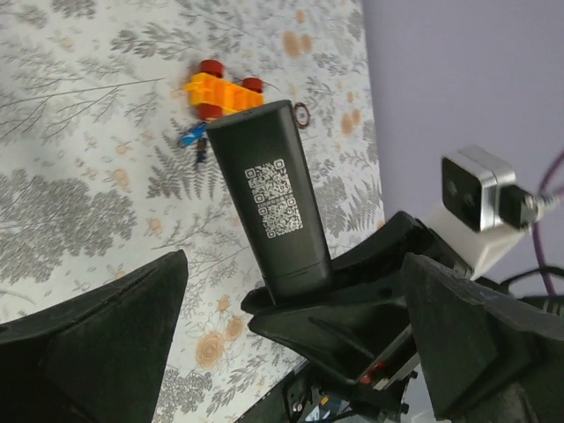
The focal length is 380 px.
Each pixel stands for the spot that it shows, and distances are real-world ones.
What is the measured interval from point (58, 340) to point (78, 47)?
0.34 meters

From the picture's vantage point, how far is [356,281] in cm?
23.7

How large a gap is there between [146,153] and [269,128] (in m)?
0.26

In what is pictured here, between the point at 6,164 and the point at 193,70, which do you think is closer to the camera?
the point at 6,164

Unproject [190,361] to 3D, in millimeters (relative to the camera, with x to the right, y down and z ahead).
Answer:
(-101, 168, 425)

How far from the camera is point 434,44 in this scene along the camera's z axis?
68.4cm

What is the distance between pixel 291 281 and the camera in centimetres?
21.0

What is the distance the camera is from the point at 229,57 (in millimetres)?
470

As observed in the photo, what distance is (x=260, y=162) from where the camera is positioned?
6.77 inches

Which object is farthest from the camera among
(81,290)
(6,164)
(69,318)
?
(81,290)

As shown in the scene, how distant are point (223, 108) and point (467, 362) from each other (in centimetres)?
38.3

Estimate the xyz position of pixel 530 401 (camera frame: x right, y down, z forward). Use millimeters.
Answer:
(45, 34, 65)

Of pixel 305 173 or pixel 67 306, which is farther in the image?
pixel 305 173

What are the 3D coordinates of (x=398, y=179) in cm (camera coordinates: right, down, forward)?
(24.7, -6.8, 78.9)

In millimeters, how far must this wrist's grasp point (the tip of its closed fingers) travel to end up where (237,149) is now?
57

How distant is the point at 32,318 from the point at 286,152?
0.12 metres

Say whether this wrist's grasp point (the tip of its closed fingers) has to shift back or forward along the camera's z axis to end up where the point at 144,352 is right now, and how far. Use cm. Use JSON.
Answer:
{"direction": "back", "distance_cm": 3.7}

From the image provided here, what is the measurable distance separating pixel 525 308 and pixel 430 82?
70.8 cm

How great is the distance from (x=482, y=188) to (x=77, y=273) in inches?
12.78

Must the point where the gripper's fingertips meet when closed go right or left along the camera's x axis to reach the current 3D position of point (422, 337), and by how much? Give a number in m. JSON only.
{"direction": "right", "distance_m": 0.042}

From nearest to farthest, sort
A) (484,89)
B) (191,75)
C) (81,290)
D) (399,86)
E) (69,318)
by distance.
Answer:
(69,318)
(81,290)
(191,75)
(484,89)
(399,86)

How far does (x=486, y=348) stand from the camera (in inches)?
3.19

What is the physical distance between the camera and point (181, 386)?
416mm

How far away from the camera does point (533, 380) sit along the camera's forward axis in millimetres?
64

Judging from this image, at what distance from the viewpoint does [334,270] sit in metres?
0.24

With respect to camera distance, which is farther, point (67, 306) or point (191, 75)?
point (191, 75)

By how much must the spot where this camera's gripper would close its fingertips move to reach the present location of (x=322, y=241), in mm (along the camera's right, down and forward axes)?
(17, -4, 57)
